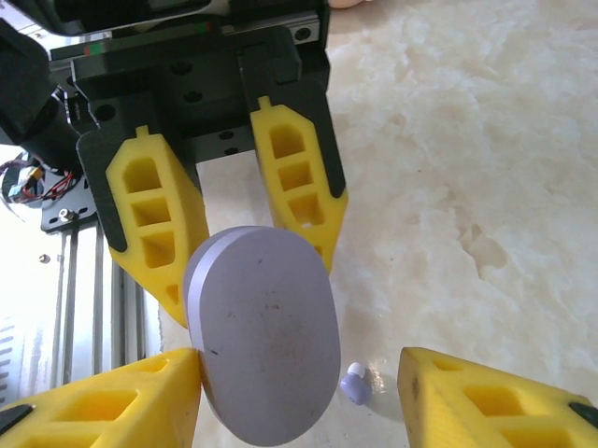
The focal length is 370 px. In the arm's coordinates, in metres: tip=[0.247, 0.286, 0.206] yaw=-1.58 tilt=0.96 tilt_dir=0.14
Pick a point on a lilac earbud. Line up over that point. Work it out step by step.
Lilac earbud: at (353, 386)
Spot straight below the gripper: (301, 366)
Error right in the picture ≈ 0.001 m
Error up in the picture ≈ 0.009 m, after correcting for the viewing angle (in raw pixels, the point is below the landing spot)
Picture right, in the arm's axes = (cos(yaw), sin(yaw)) = (cos(-1.58), sin(-1.58)) = (-0.009, -1.000)
Picture up, in the arm's axes = (-sin(yaw), cos(yaw)) = (1.000, -0.009)
Move = error right × picture right + error up × picture up = 0.001 × (-0.009, -1.000) + 0.009 × (1.000, -0.009) = (0.009, -0.001) m
Goal = tip + move = (0.247, 0.286) + (0.009, -0.001) = (0.256, 0.285) m
Distance to move = √(0.009² + (-0.001)²) = 0.009 m
Lined up already (within 0.02 m)? 0.009 < 0.02, so yes
